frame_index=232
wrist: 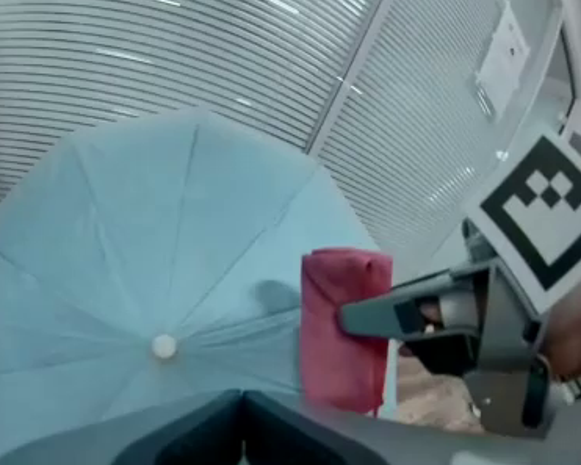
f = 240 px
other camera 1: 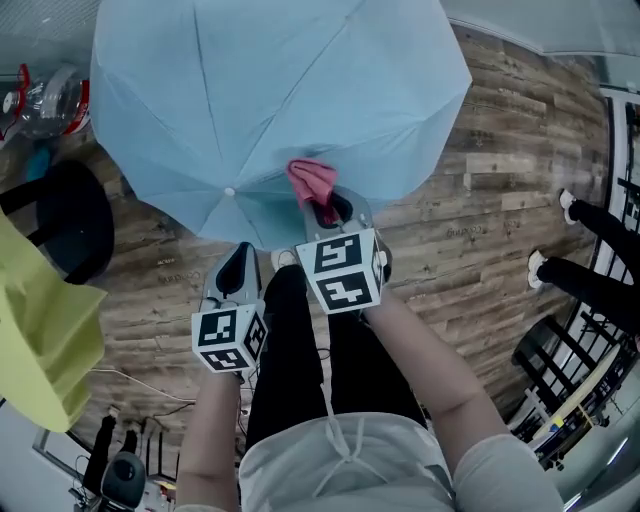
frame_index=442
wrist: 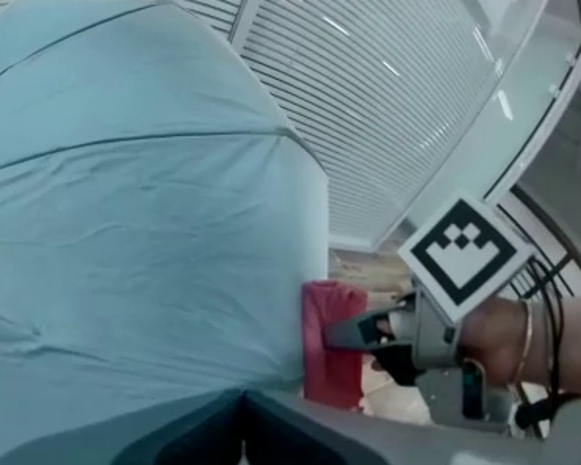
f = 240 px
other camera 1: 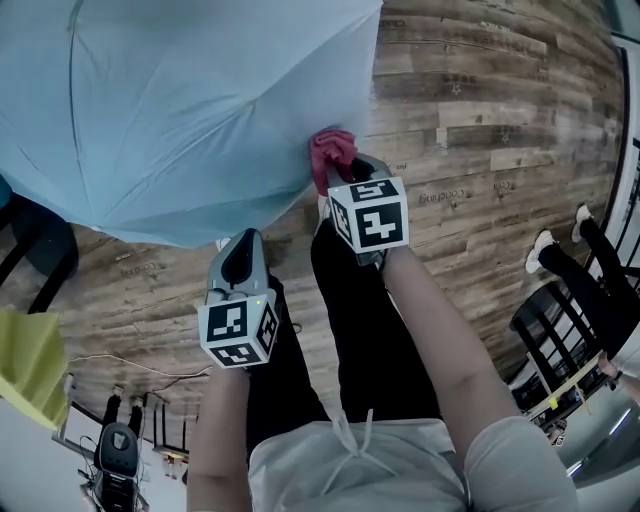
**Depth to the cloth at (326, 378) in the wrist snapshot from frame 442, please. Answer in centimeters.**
Around 21.7 cm

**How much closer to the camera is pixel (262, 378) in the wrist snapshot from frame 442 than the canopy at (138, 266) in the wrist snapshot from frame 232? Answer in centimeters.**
3.4 cm

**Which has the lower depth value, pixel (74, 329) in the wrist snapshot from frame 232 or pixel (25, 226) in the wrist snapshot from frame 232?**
Pixel (74, 329) in the wrist snapshot from frame 232

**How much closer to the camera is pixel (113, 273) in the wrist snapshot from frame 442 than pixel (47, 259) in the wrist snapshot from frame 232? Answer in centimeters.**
6.6 cm

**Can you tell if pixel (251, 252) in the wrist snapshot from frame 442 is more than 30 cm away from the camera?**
Nope

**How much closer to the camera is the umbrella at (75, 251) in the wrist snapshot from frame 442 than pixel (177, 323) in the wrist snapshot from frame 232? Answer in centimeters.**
8.4 cm

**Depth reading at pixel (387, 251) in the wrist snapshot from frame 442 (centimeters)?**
Around 164.7 cm

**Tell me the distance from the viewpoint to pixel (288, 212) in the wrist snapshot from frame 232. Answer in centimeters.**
Around 33.3 cm

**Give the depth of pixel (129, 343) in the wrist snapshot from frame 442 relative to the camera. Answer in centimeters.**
Around 11.1 cm

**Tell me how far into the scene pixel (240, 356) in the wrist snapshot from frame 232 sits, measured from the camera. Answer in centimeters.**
Around 20.6 cm

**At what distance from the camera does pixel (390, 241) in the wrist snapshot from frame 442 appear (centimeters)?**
Around 163.2 cm

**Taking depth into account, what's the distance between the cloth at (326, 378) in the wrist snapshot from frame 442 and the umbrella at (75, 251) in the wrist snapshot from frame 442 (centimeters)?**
Around 24.5 cm

